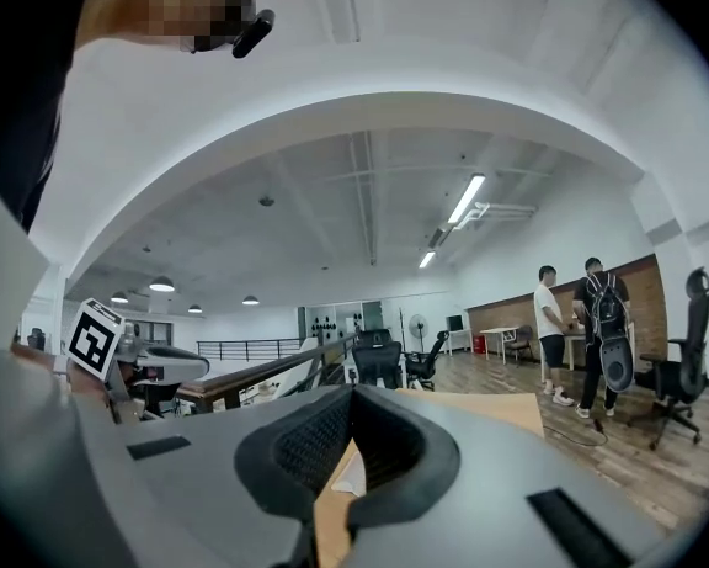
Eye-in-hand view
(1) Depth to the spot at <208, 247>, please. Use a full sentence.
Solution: Relative to the camera, the spot at <208, 247> sits at a depth of 4.06 m.
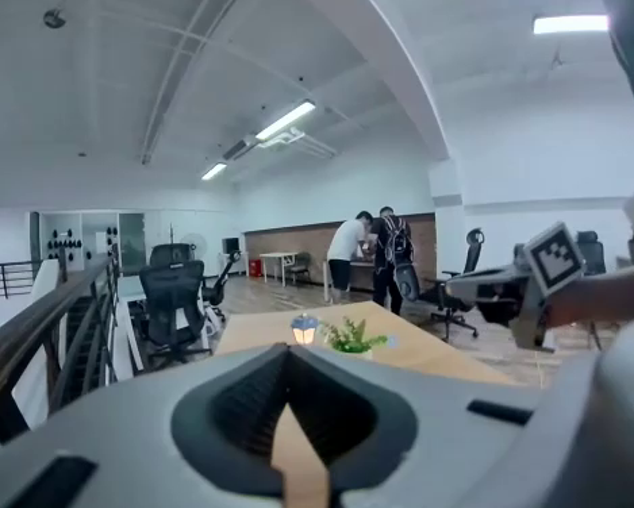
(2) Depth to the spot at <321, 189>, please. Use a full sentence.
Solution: Relative to the camera, the spot at <321, 189> sits at a depth of 4.22 m.
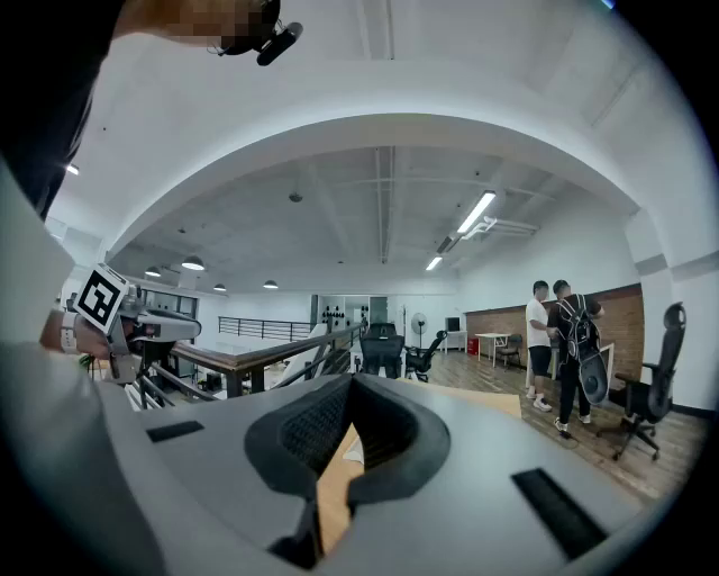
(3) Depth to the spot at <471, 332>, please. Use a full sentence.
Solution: Relative to the camera, the spot at <471, 332> sits at a depth of 4.87 m.
